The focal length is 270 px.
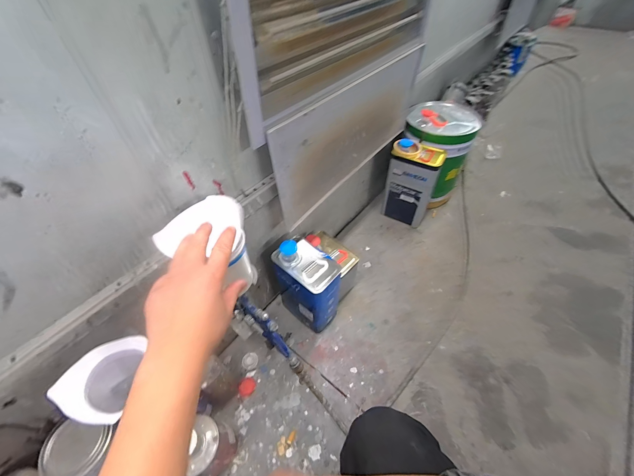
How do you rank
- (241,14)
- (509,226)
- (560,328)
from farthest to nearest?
1. (509,226)
2. (560,328)
3. (241,14)

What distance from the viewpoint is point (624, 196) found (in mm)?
1266

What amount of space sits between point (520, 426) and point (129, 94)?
1052 millimetres

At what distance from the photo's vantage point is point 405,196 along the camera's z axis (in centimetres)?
105.6

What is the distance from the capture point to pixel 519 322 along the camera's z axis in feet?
2.789

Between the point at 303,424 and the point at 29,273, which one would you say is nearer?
the point at 29,273

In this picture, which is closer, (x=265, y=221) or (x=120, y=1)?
(x=120, y=1)

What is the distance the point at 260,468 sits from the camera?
0.642m

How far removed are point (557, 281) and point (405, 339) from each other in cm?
58.7

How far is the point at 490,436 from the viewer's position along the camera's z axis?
26.41 inches

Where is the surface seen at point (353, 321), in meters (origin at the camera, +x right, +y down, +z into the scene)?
(0.116, 0.262, 0.854)

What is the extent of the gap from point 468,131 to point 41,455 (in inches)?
53.26

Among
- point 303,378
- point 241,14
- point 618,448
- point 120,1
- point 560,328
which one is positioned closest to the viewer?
point 120,1

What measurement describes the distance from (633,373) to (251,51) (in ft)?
4.049

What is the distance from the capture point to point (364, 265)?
1.022 m

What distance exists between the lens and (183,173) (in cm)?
45.1

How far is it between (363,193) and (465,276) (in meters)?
0.484

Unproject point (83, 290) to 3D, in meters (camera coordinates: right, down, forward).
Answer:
(-0.350, 0.079, 0.406)

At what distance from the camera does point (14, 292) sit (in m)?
0.344

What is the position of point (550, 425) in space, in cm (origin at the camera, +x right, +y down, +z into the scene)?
(58.8, 47.1, 68.4)

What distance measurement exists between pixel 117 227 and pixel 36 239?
9.0 cm

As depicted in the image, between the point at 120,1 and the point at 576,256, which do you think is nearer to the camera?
the point at 120,1

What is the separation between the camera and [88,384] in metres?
0.419
